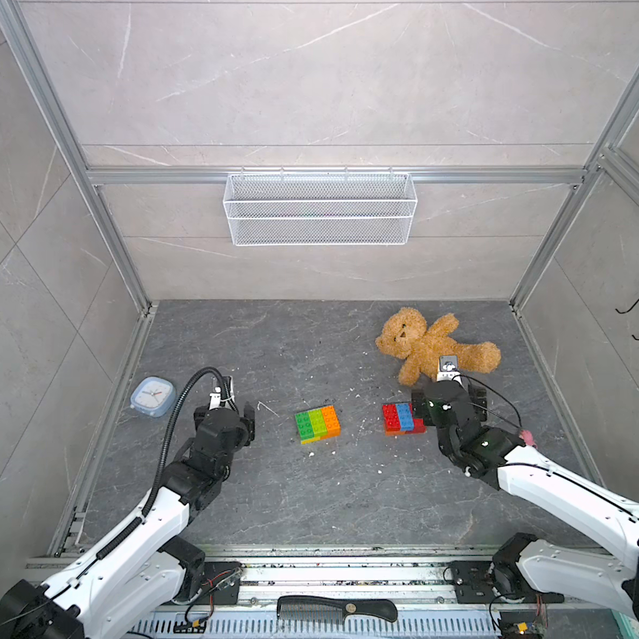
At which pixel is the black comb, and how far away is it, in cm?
(290, 605), 72.3 cm
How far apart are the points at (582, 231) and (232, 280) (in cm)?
94.7
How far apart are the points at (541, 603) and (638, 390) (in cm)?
47.6
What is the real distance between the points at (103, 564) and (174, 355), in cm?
68.8
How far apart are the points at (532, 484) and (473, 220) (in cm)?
73.9
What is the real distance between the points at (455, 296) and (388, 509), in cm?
71.7
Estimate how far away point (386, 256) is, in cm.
113.5
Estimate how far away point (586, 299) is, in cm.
99.9
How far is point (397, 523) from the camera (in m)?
0.823
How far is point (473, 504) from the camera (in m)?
0.850
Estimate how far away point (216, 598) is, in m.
0.726
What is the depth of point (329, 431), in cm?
92.6
